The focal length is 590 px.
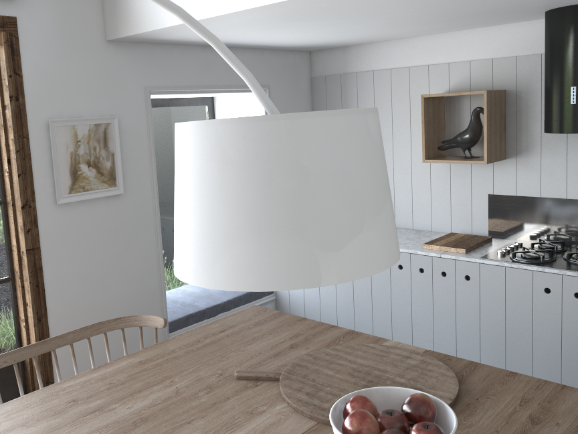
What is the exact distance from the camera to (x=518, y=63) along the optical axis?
3.74 m

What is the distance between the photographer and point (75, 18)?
3.26 meters

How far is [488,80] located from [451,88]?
260 mm

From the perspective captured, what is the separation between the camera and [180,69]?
3.85m

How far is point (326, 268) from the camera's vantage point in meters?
0.99

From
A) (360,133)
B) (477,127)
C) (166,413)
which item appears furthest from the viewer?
(477,127)

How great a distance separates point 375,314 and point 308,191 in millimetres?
3266

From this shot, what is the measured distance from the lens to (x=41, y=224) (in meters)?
3.23

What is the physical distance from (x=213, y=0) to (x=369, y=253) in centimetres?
212

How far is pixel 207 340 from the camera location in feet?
8.20

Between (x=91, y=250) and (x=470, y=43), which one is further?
(x=470, y=43)

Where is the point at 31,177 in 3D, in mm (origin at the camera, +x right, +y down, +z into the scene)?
(-1399, -212, 3159)

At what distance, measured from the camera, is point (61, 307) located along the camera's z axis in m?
3.37

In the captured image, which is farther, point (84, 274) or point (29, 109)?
point (84, 274)

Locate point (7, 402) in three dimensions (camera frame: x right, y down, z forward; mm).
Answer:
(-961, 635, 2032)

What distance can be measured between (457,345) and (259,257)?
306cm

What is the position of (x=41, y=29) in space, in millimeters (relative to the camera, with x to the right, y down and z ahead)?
(-1346, -1015, 3125)

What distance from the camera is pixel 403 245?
398cm

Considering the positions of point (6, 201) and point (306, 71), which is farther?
point (306, 71)

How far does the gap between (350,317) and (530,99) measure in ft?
6.19

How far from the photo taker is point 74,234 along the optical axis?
339cm

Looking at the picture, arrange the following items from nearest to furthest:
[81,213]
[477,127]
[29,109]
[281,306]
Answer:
[29,109] < [81,213] < [477,127] < [281,306]

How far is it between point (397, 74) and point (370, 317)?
176cm
